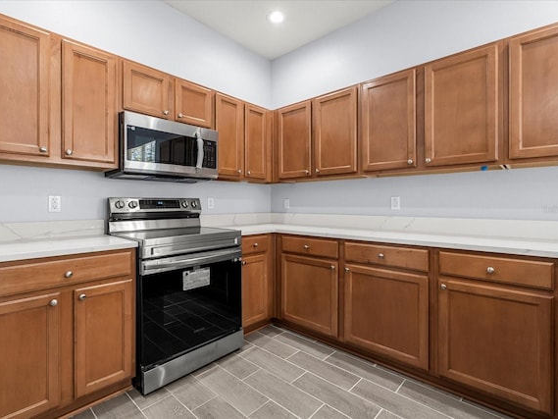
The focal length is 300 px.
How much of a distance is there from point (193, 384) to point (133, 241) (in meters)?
1.03

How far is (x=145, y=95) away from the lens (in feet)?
7.25

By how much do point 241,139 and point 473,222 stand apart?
2.10m

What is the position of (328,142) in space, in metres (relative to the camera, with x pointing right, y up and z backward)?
(0.46, 0.63, -2.82)

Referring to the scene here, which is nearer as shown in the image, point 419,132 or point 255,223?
point 419,132

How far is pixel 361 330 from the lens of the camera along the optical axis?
7.59ft

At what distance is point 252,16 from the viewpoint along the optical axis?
2755 mm

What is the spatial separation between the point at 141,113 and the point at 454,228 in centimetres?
256

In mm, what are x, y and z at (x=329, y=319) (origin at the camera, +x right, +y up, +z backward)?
(420, -916, -2491)

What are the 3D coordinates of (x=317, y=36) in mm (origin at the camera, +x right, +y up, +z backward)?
(396, 1814, -3136)

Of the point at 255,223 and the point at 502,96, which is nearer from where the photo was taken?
the point at 502,96

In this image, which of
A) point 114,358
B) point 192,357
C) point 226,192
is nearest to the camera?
point 114,358

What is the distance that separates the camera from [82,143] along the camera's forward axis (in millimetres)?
1896

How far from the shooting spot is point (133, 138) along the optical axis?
208 centimetres

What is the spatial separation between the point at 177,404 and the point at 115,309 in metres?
0.68

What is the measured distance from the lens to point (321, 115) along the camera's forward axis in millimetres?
2866

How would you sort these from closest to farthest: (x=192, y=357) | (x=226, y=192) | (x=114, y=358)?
(x=114, y=358)
(x=192, y=357)
(x=226, y=192)

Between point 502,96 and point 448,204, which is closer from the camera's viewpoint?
point 502,96

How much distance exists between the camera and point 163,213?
99.7 inches

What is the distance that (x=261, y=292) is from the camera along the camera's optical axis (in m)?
2.77

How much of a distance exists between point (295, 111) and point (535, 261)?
2.28m

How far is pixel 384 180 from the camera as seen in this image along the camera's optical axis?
2.78 metres

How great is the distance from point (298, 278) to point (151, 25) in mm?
2564
